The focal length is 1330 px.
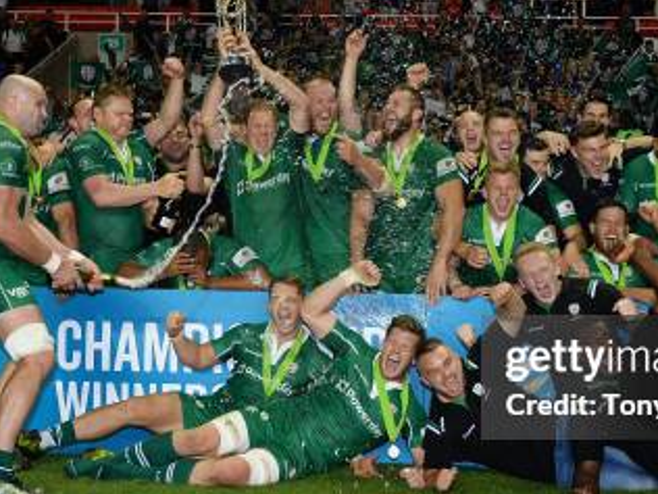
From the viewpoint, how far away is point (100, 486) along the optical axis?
23.1 feet

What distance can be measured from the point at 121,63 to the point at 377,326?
689 inches

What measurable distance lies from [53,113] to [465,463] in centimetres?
1441

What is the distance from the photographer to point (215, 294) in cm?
789

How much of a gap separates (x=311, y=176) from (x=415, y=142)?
705mm

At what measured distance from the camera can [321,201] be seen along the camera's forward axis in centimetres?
851

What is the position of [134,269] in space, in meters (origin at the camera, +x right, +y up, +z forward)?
(-1.22, -0.14, 8.37)

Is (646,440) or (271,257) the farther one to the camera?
(271,257)

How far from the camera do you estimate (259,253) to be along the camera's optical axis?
8258 mm

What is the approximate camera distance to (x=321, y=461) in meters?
7.28

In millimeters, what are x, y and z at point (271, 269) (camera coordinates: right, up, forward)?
(-351, -141, 8201)

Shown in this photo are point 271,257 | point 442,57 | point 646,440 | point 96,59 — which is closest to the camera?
point 646,440

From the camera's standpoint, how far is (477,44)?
23126 millimetres

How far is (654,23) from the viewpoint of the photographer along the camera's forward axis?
26.7 meters

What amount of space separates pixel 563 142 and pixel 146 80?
1484 cm

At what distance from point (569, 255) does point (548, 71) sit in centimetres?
1576

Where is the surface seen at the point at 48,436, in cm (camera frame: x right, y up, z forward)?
(-160, -109, 768)

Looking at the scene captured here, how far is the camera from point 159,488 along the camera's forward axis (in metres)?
6.97

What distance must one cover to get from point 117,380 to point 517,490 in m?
2.50

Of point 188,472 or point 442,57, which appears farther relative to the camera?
point 442,57

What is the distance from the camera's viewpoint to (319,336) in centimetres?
732

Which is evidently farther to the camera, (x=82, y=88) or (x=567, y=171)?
(x=82, y=88)

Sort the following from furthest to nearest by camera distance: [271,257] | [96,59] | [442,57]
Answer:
[96,59]
[442,57]
[271,257]
